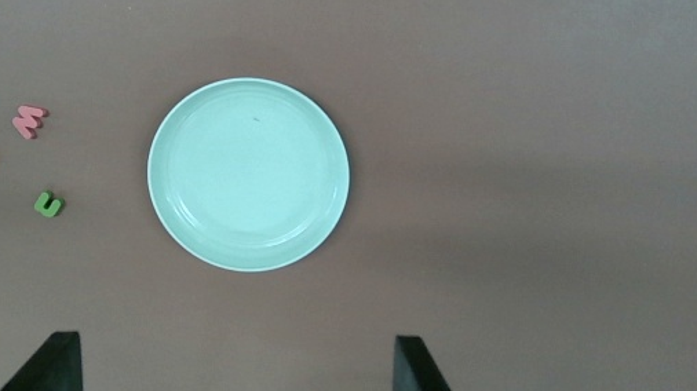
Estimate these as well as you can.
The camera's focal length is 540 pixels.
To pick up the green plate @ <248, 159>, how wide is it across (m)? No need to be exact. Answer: 0.20
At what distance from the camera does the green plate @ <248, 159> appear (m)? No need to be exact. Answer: 0.54
